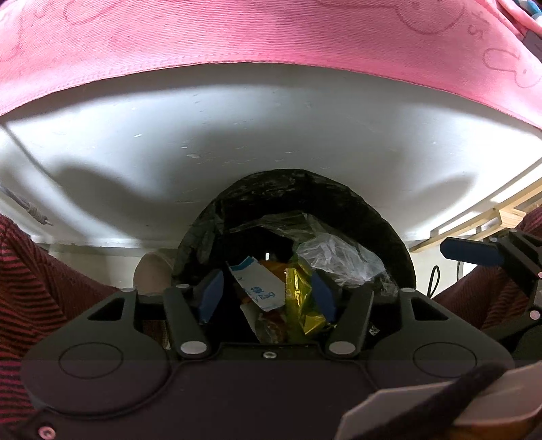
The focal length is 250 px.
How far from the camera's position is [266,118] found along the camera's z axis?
0.820 feet

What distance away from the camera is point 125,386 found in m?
0.040

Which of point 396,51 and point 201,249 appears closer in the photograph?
point 396,51

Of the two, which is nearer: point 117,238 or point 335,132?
point 335,132

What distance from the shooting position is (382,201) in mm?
435

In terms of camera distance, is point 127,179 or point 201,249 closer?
point 201,249

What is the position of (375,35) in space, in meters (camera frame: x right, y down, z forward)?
(0.066, -0.110, 0.117)

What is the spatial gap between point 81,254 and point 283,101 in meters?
0.742

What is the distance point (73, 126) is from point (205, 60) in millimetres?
208

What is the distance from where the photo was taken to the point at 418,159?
319mm

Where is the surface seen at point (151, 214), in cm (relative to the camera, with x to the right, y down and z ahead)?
(-21.8, 0.3, 43.5)

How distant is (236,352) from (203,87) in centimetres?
21.8

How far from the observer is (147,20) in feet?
0.321

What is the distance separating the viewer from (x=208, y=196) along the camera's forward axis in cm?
38.6

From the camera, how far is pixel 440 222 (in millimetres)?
564

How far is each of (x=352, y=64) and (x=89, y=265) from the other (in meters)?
0.801

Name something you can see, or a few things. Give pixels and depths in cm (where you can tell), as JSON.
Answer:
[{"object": "smooth white printed packet", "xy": [261, 284]}, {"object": "glossy gold foil wrapper", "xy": [297, 305]}, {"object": "pink cloth", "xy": [271, 31], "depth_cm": 11.7}]

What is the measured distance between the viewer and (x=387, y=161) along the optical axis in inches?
12.81
